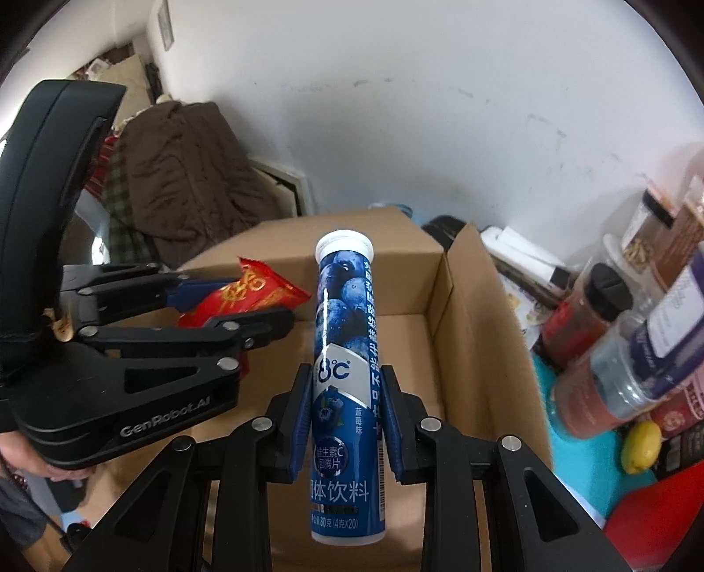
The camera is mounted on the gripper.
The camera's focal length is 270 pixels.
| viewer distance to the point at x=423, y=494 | 6.4 inches |
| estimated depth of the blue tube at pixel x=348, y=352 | 4.1 inches |
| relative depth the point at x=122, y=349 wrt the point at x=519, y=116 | -6.0 inches |
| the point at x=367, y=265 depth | 5.5 inches |
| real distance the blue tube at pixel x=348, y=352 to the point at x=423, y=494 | 6.0 inches |
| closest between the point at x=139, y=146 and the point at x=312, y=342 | the point at x=312, y=342 |
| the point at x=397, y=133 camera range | 15.3 inches |
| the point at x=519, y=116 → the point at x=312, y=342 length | 14.1 inches |
